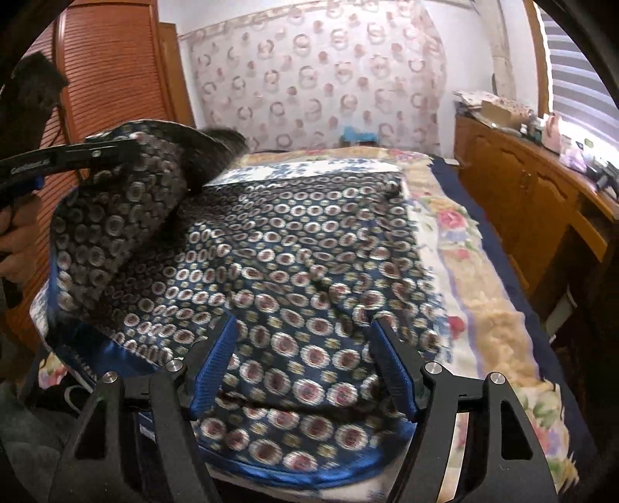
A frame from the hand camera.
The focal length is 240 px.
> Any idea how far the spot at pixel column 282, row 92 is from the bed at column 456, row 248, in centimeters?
Straight line: 194.8cm.
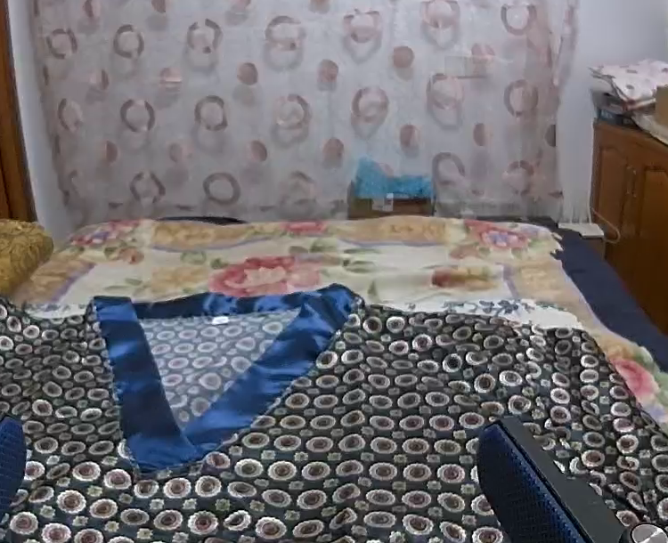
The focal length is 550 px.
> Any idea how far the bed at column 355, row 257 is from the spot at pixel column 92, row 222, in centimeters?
Straight line: 149.7cm.
